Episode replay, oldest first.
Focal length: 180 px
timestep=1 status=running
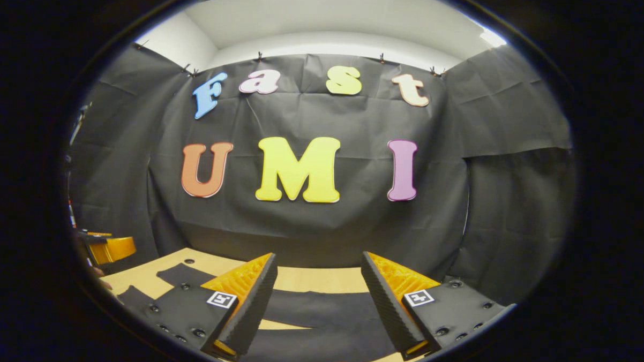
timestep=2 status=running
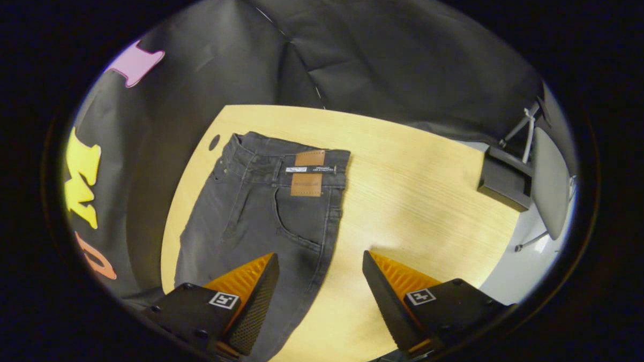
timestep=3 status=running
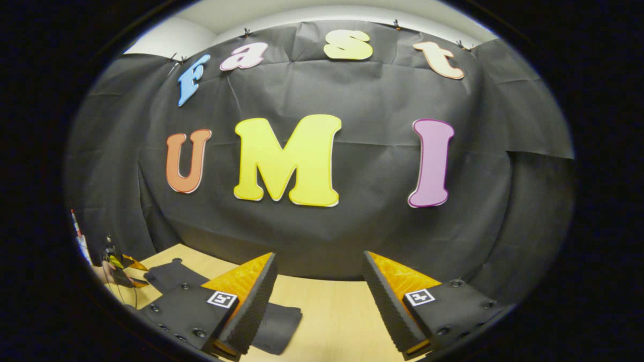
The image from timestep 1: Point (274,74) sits seventy-four centimetres from the camera.
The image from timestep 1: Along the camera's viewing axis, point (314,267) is seventy-one centimetres out.
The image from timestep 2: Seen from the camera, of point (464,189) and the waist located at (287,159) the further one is the waist located at (287,159).
